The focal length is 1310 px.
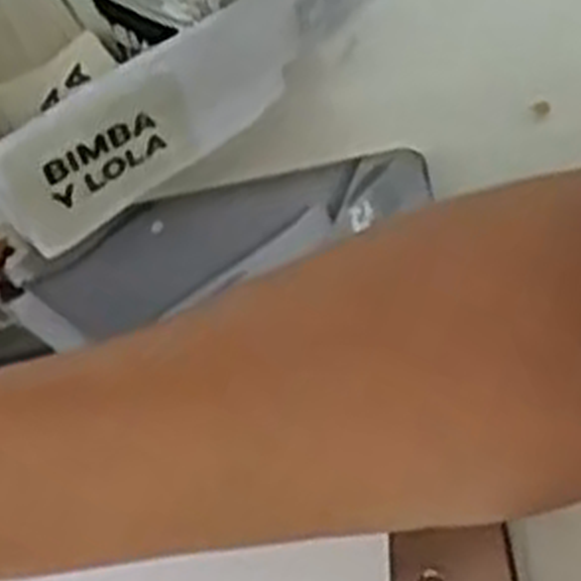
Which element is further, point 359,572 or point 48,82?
point 48,82

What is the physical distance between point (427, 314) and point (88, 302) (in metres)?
0.207

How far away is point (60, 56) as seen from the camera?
465mm

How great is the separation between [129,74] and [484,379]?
0.150 m

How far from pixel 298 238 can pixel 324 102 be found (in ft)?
0.196

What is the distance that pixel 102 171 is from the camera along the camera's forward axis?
1.375 ft

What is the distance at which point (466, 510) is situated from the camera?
13.89 inches

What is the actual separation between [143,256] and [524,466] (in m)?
0.210

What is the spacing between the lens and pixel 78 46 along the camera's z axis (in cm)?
46.3

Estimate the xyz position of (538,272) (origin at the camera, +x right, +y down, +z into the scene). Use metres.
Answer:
(0.065, -0.005, 0.338)

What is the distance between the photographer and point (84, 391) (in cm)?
33.2

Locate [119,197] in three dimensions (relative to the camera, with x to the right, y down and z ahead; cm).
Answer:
(-5.5, -3.0, 42.9)

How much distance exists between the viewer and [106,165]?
419mm

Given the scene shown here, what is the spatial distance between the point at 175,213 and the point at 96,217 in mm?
68

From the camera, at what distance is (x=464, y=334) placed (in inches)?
13.32

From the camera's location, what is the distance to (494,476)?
13.63 inches

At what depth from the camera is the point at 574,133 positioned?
0.484m

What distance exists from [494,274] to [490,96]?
0.175m

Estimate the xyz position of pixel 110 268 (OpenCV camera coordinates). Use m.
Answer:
(-0.069, -0.008, 0.509)
